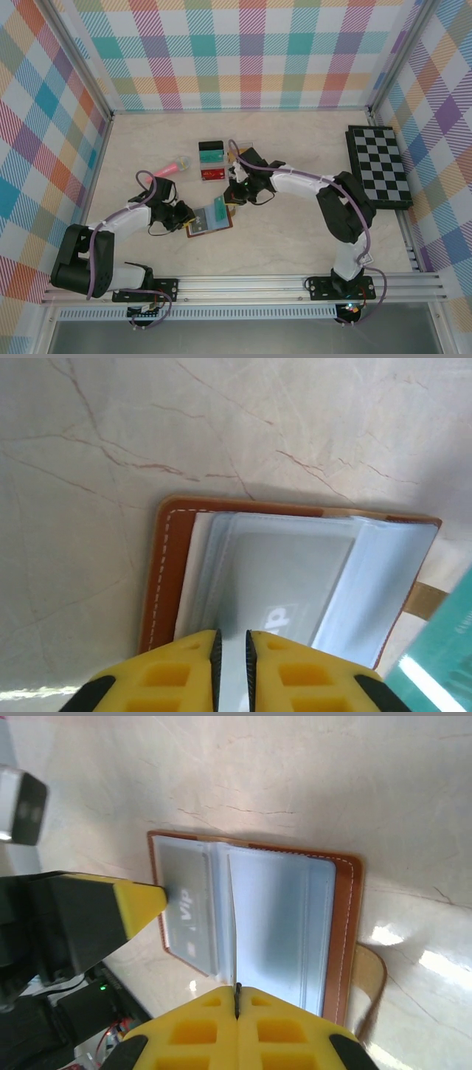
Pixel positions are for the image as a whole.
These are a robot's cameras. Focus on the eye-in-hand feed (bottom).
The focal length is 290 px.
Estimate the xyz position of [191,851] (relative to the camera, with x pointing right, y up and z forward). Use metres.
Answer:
(-0.025, 0.026, 0.176)

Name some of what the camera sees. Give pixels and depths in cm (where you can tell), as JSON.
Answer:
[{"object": "grey VIP card", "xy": [188, 911], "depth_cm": 19.8}, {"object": "clear pocket page", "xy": [230, 923]}]

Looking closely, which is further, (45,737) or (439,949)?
(45,737)

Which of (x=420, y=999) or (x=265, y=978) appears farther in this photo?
(x=265, y=978)

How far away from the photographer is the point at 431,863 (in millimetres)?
102

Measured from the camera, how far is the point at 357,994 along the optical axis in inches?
5.36

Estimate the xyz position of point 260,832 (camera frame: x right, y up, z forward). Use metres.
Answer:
(0.015, 0.032, 0.150)

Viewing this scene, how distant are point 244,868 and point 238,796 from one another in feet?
0.127

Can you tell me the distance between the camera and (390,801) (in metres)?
0.105

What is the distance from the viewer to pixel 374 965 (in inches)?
4.92

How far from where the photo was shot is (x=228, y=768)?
152 millimetres

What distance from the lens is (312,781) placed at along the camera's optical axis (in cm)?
12.3

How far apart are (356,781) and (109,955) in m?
0.359

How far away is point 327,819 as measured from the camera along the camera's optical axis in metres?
0.123

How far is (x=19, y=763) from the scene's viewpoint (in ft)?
1.335

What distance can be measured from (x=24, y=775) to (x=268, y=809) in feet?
0.464

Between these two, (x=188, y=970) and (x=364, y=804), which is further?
(x=188, y=970)

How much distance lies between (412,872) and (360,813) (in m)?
0.030
